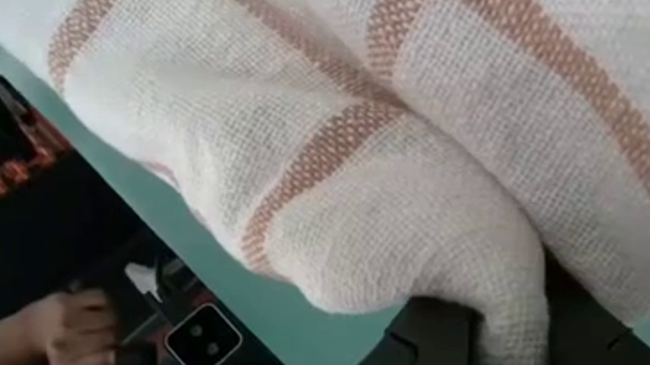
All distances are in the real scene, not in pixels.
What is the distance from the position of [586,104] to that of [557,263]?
0.03 m

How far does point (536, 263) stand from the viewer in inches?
3.58

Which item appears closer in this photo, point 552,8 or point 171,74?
point 552,8

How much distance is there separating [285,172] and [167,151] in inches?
1.27

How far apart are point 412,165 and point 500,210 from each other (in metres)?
0.02

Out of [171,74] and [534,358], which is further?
[171,74]

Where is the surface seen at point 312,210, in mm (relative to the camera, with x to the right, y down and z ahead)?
(-2, 5, 107)

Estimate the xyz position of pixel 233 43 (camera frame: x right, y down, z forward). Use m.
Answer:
(-0.018, -0.029, 0.126)

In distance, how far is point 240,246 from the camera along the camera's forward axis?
0.12m

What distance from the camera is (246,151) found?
11.5 cm

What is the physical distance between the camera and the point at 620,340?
0.07 meters

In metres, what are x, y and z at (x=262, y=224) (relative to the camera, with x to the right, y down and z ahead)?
(-0.011, 0.008, 0.114)

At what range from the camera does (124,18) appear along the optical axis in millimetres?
140

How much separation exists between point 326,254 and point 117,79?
0.230 ft

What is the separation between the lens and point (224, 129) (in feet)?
0.39

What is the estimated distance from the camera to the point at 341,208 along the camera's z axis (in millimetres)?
104

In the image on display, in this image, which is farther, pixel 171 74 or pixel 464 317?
pixel 171 74

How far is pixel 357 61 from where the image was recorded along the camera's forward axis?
0.378 ft

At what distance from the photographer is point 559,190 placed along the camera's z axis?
95mm
